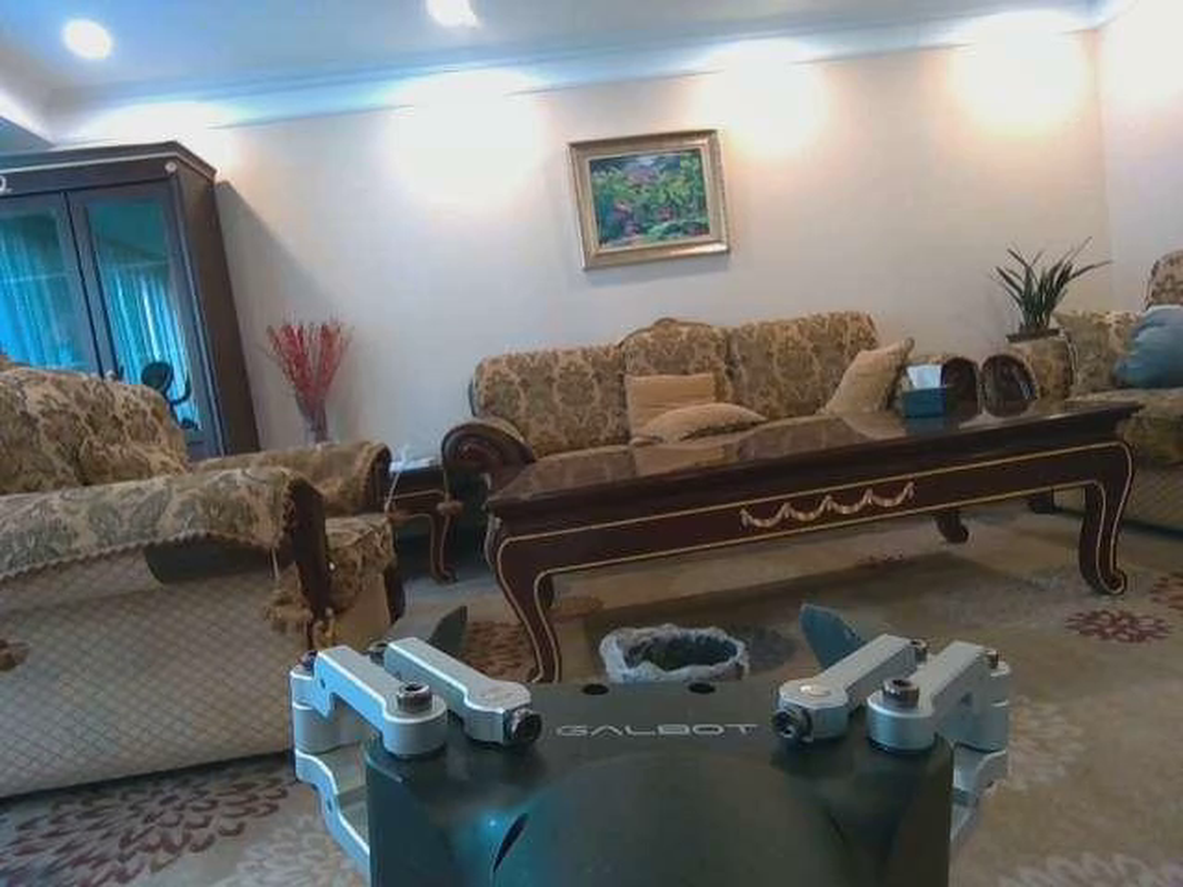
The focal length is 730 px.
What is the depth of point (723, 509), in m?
1.810
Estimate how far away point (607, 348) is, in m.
3.681
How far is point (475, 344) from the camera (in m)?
3.837
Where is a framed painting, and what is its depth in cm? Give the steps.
Location: (649, 198)
Opposite edges: (578, 206), (723, 188)
Size in the image = √((723 − 578)² + (206 − 188)²) = 146 px
Actual size ≈ 78.3 cm
Depth = focal length × actual size ÷ size in the image = 730 × 78.3 ÷ 146 = 391.5 cm
